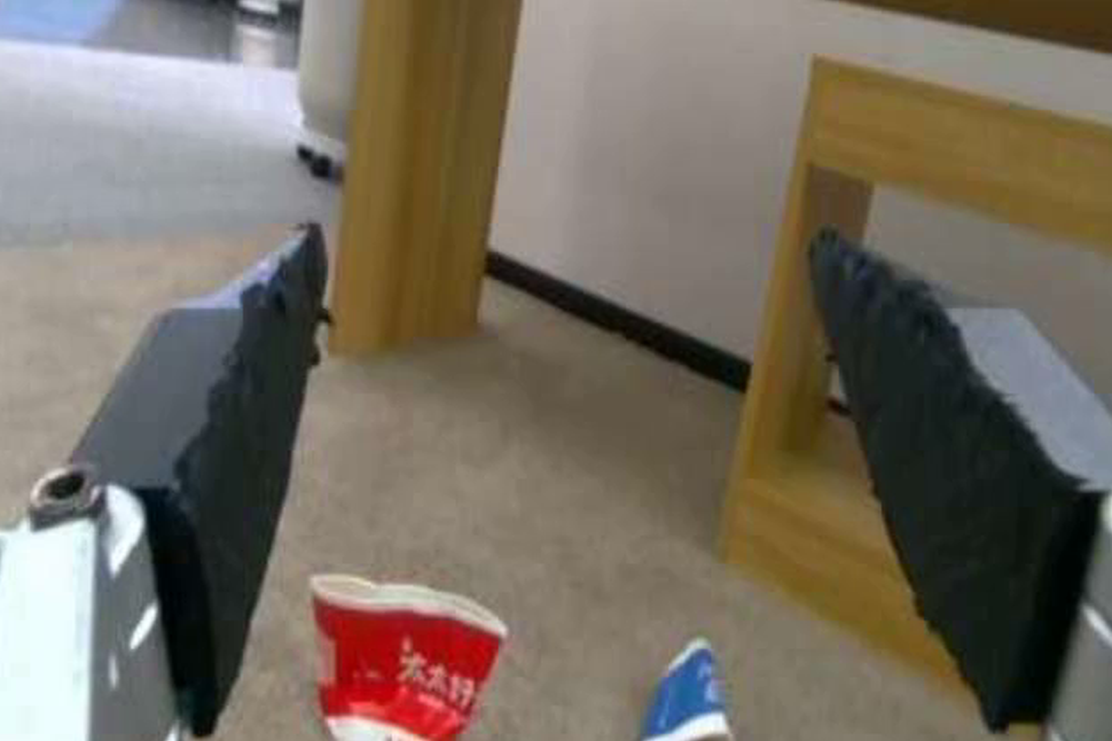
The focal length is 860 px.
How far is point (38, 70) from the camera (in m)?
2.956
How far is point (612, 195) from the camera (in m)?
1.823
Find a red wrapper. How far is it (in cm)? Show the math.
Location: (407, 651)
Edges: (321, 656), (479, 696)
Size in the image = sqrt((479 - 321)^2 + (696 - 656)^2) = 163 px
Actual size ≈ 13.2 cm
Distance = focal length * actual size / size in the image = 860 * 13.2 / 163 = 69.6 cm
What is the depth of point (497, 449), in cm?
122.7
